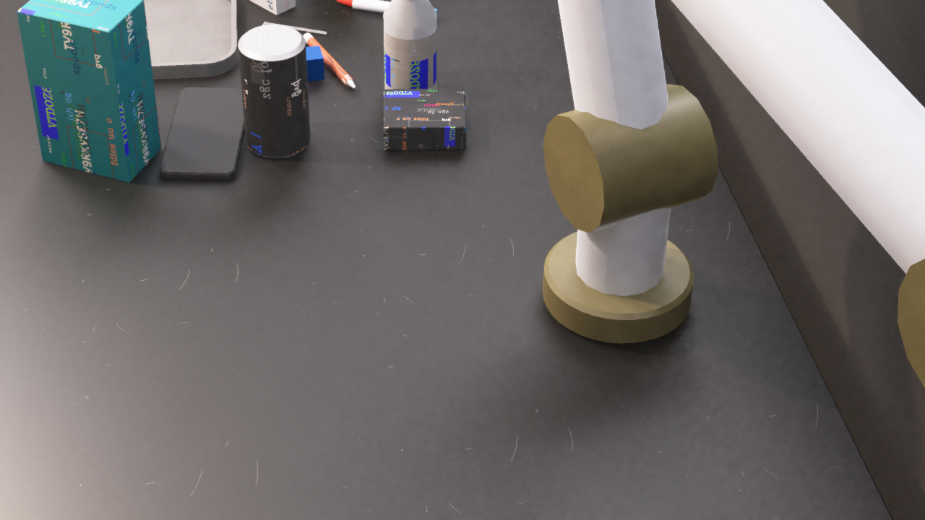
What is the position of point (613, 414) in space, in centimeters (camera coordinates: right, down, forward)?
(12.7, 13.1, 141.0)

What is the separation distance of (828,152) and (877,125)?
3.8 cm

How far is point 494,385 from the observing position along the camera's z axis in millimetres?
1437

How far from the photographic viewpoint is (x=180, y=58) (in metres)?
1.836

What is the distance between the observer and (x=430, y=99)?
173.3 cm

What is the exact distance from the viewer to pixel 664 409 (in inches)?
55.76

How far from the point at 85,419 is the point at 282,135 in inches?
15.79

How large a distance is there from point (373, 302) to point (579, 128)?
10.61 inches

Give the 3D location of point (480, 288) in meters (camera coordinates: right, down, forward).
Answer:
(0.016, 0.026, 1.538)

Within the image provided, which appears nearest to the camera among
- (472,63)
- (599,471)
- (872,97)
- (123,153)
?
(872,97)

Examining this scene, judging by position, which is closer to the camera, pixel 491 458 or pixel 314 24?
pixel 491 458

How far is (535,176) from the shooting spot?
5.503 feet

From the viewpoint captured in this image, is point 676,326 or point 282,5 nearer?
point 676,326

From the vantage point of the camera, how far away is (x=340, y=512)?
131.9 cm

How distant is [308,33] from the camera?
1.868 m

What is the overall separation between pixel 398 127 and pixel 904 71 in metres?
0.530

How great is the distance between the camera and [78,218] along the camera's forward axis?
63.47 inches

